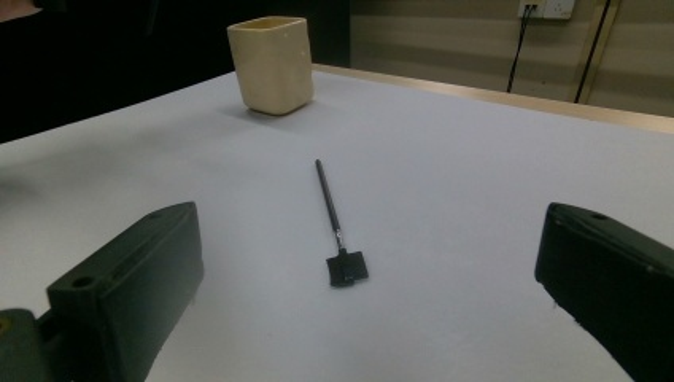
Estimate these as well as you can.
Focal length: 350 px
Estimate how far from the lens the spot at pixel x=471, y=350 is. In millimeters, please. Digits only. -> 179
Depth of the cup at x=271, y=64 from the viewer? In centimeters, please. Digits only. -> 42.0
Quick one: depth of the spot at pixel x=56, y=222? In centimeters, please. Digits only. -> 30.7
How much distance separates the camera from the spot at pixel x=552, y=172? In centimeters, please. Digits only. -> 30.4
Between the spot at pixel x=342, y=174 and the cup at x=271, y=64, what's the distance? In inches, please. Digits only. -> 7.3
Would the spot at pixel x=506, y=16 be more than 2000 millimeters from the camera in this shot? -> Nope.
